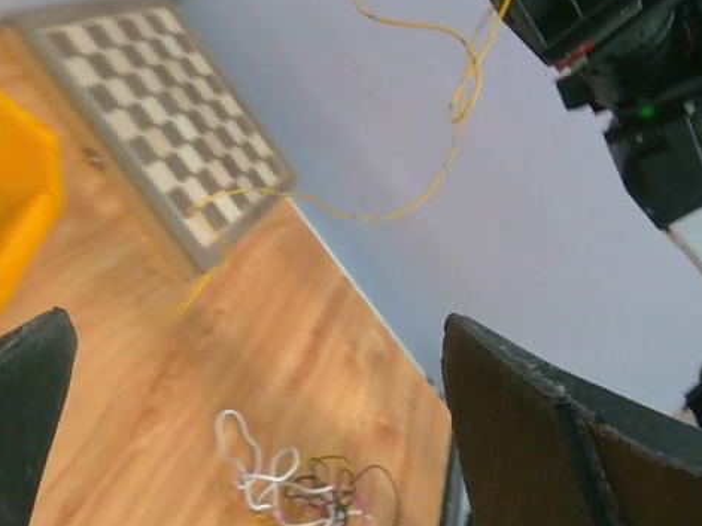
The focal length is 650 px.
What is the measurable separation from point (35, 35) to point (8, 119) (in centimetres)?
17.5

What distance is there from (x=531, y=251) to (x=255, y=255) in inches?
15.46

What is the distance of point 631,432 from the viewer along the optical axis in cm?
8.7

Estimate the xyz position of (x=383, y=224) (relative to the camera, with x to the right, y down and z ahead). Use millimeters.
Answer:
(43, -55, 926)

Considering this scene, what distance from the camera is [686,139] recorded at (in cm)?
43.0

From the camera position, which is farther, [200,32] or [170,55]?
[200,32]

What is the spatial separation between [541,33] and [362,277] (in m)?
0.655

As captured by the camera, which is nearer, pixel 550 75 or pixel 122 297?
pixel 122 297

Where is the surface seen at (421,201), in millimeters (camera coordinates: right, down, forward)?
(92, -84, 900)

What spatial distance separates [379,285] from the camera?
0.971 m

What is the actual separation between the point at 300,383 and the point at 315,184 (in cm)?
33.7

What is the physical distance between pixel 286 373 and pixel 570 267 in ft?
1.446

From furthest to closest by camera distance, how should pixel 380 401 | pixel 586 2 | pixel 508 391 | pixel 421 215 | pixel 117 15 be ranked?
pixel 421 215 → pixel 380 401 → pixel 117 15 → pixel 586 2 → pixel 508 391

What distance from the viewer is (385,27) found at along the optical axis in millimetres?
805

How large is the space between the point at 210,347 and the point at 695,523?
1.791 ft

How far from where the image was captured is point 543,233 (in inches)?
35.05

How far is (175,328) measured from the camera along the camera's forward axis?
0.560 metres

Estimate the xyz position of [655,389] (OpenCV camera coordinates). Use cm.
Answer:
(41.8, 17.6, 96.6)

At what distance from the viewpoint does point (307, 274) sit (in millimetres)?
795

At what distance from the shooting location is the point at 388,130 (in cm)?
86.3

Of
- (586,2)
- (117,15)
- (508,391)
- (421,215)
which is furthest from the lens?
(421,215)

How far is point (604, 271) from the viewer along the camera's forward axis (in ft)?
2.951

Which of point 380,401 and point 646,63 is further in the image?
point 380,401
